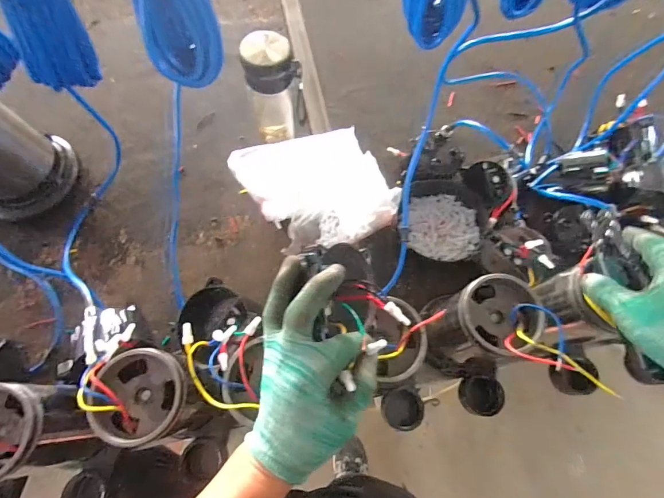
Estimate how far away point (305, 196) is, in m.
0.60
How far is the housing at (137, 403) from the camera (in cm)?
38.4
